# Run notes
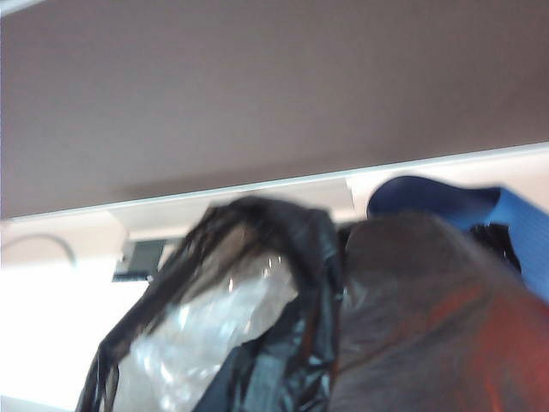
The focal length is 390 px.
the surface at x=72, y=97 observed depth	44.2 centimeters
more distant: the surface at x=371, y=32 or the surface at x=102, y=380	the surface at x=371, y=32
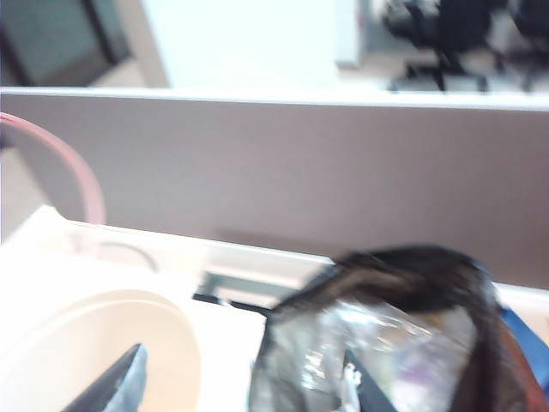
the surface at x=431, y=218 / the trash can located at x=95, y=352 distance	49.9 centimeters
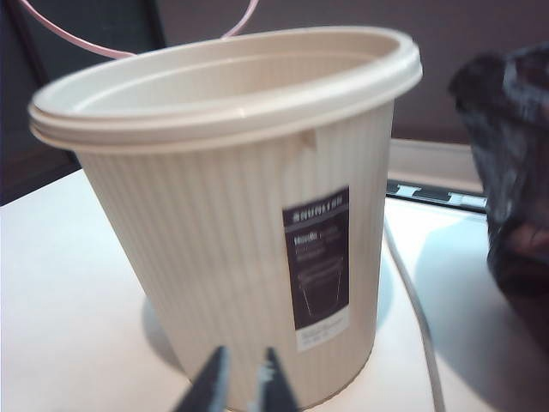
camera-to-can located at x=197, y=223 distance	20.2 centimeters
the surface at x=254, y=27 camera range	71.3 centimeters
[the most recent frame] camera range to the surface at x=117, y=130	16.3 centimeters
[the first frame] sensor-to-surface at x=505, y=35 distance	32.8 centimeters
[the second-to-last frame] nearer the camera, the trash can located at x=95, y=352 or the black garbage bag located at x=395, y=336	the black garbage bag
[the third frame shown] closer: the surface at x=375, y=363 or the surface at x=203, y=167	the surface at x=203, y=167
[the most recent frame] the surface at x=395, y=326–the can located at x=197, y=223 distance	25.3 centimeters
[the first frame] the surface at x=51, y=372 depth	55.3 centimeters
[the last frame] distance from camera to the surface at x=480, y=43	52.9 centimeters
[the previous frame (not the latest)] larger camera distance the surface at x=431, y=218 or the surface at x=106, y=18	the surface at x=106, y=18
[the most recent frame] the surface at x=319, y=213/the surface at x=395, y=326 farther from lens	the surface at x=395, y=326
